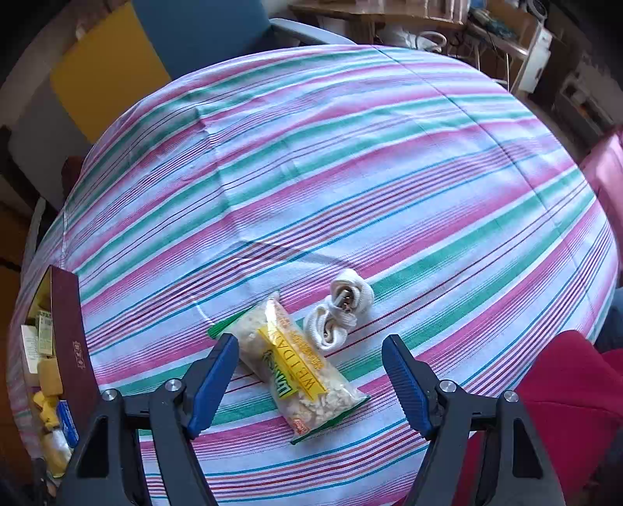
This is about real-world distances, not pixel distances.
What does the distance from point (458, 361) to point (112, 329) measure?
335mm

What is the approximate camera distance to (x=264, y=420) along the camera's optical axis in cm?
15.2

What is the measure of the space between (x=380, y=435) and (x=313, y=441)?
0.048 m

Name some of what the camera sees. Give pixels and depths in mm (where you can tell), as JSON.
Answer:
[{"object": "snack packet", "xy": [301, 368], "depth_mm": 136}, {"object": "coiled white cable", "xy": [343, 311]}, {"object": "striped tablecloth", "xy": [350, 164], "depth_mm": 206}]

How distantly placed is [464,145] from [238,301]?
0.924 feet

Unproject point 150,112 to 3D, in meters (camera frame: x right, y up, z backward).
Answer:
(-0.237, 0.239, -0.238)

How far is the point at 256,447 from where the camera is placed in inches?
5.75

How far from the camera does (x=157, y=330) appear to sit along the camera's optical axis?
7.44 inches

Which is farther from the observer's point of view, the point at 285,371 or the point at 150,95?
the point at 150,95

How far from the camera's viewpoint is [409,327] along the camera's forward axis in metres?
0.157

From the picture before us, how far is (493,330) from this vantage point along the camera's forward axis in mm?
143

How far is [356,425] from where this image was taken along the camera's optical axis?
5.58 inches

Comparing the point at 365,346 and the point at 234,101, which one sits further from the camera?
the point at 234,101

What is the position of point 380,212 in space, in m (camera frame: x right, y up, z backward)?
(0.059, 0.050, -0.188)

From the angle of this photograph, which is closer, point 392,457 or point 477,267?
point 392,457

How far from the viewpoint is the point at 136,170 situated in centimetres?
26.0

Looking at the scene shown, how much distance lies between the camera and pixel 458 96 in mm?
221

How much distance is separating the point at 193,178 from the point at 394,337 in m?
0.253
